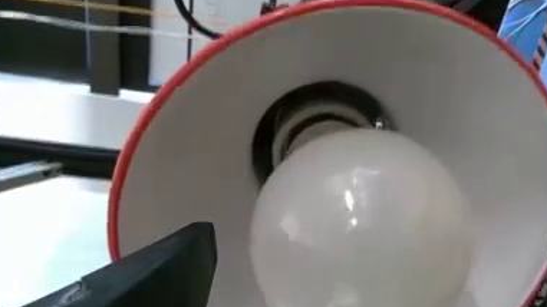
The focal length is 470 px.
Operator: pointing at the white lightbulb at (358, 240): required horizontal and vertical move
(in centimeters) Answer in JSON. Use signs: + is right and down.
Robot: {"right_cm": -0.7, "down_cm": 0.6}
